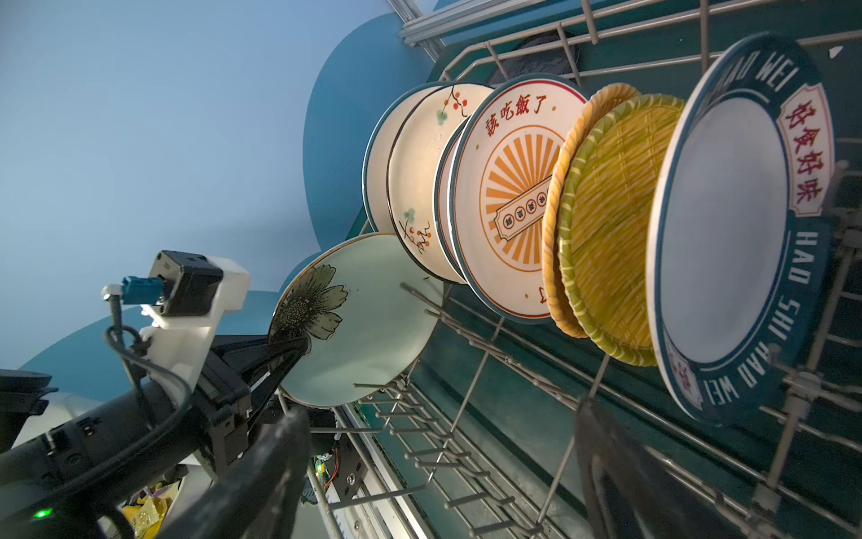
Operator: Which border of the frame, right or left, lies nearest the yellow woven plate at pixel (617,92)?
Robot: right
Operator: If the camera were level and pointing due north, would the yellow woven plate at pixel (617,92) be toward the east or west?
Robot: east
